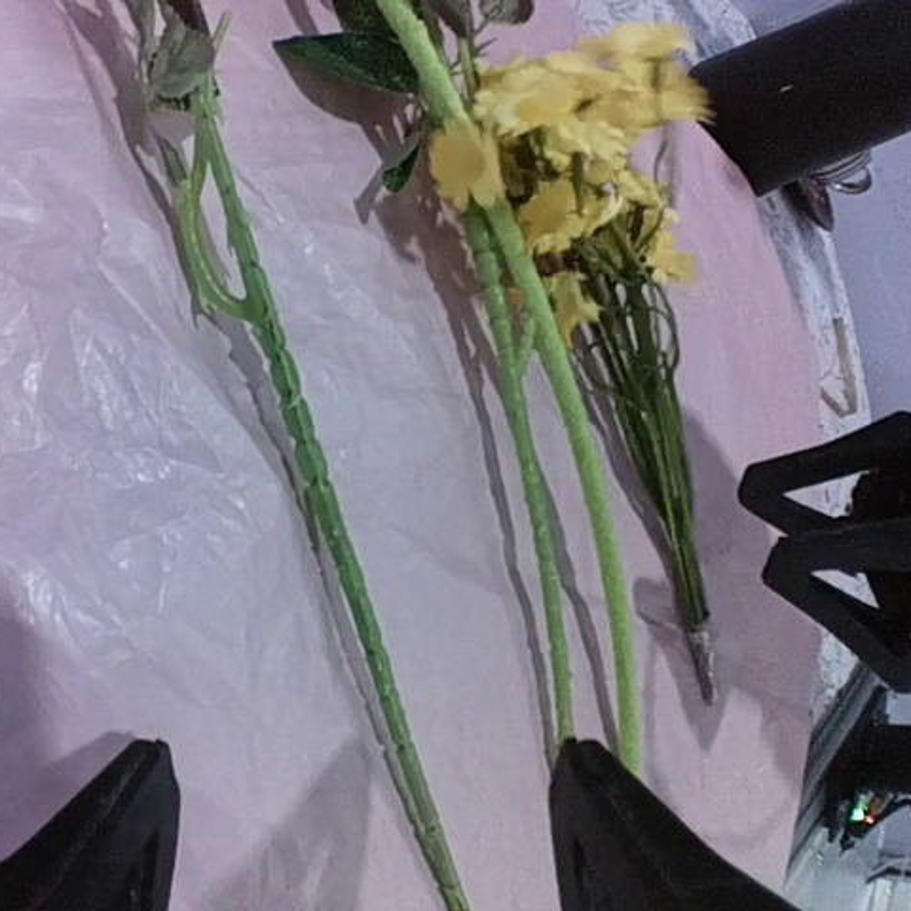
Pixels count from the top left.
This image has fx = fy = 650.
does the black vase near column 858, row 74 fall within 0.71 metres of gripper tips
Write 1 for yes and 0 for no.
1

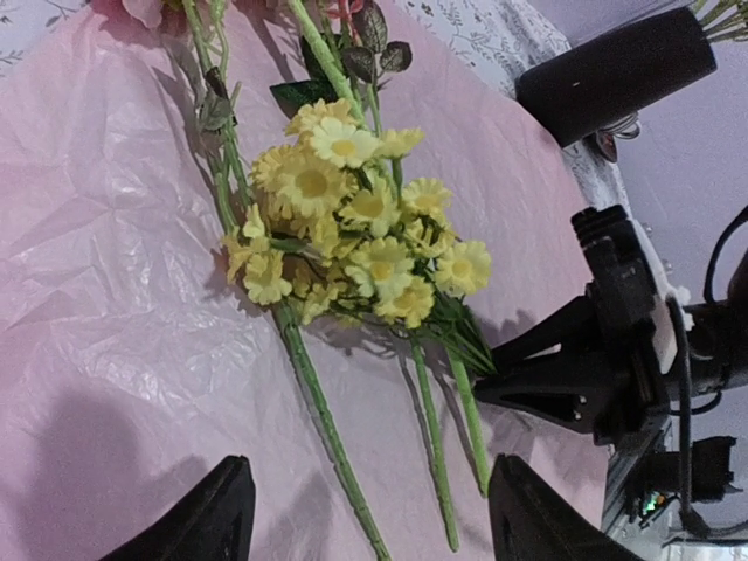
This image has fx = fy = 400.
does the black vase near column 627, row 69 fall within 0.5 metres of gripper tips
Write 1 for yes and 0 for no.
1

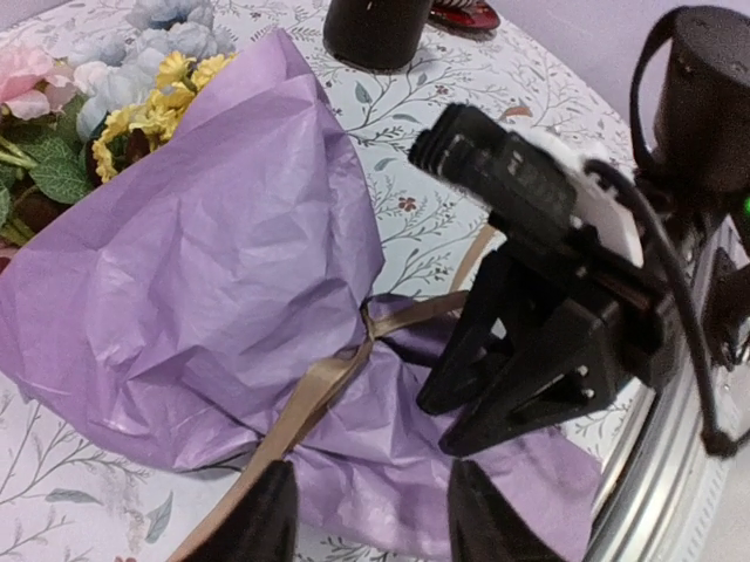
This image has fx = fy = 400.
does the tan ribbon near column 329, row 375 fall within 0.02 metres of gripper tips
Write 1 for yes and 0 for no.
0

